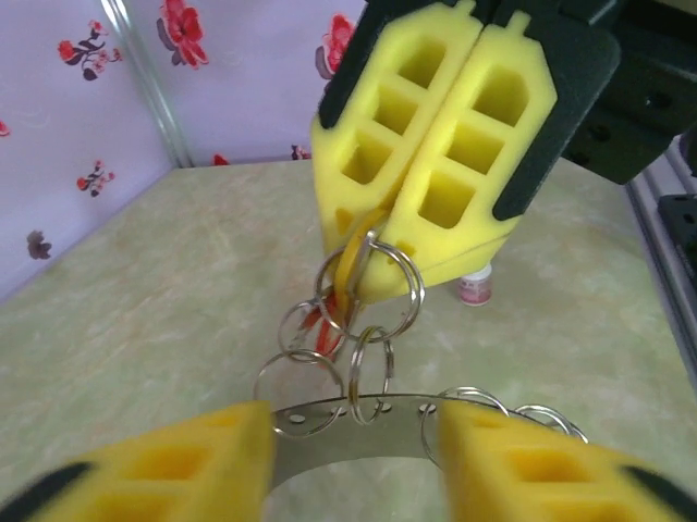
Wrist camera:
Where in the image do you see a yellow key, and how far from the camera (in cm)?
[351, 266], 10 cm
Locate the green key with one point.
no green key in this image
